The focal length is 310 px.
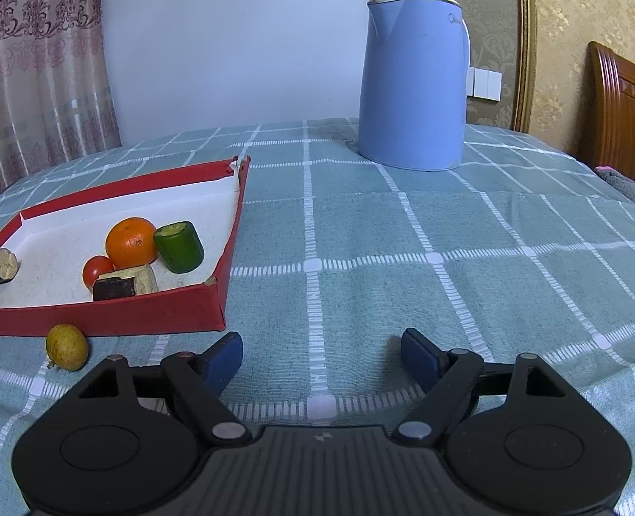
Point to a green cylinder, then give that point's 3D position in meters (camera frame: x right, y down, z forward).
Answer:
(180, 247), at (-0.093, -0.007, 0.202)

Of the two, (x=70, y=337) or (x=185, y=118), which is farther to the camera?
(x=185, y=118)

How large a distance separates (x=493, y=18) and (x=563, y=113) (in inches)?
15.10

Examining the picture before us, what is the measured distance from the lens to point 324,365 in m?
0.152

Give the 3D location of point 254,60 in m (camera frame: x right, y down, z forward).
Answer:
(-0.216, -0.675, 0.922)

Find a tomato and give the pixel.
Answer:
[98, 271]

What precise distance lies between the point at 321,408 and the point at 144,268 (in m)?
0.128

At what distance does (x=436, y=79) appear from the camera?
0.309 meters

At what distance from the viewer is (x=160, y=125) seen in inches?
44.10

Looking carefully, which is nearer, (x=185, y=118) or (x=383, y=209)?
(x=383, y=209)

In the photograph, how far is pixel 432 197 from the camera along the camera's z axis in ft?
0.987

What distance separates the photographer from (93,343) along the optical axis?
0.526ft

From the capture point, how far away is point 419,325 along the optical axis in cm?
16.9

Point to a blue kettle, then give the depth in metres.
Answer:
[413,85], 0.317 metres

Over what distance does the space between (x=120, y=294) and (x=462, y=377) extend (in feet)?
0.558

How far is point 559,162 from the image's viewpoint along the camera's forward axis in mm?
435

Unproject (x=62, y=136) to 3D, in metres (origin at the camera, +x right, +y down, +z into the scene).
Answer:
(-1.061, -0.508, 0.926)

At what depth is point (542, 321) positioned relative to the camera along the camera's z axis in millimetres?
160

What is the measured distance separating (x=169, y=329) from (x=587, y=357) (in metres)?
0.248

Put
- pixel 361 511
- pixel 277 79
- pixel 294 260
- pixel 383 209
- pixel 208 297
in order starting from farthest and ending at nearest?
pixel 277 79 → pixel 383 209 → pixel 294 260 → pixel 208 297 → pixel 361 511
